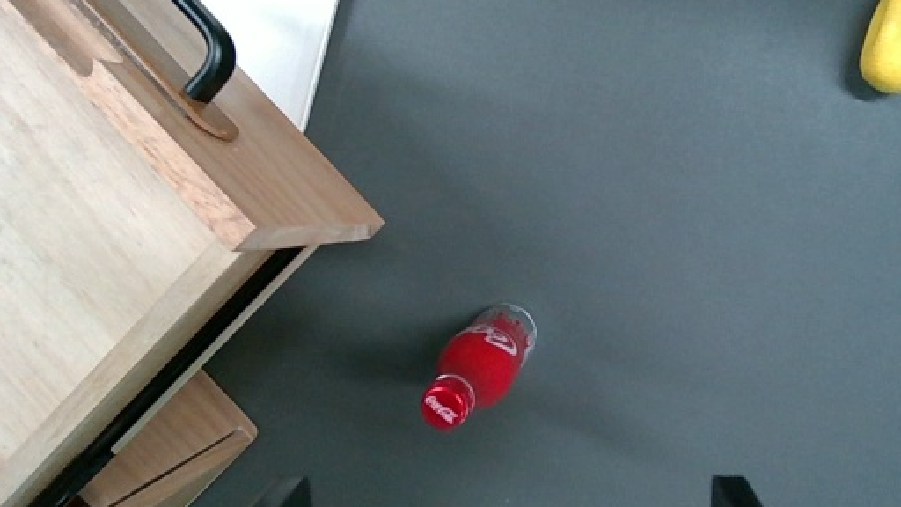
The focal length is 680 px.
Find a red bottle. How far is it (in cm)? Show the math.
Position in the image: (481, 361)
Opposite edges: (451, 340), (504, 394)
Size in pixels = sqrt((504 - 451)^2 + (394 - 340)^2) = 76 px
Real size ≈ 5.1 cm
Depth = focal length * real size / size in pixels = 680 * 5.1 / 76 = 45.6 cm
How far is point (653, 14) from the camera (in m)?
0.53
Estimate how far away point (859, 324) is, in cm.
54.3
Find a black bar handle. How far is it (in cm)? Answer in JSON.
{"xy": [215, 71], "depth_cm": 30.0}
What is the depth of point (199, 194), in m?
0.27
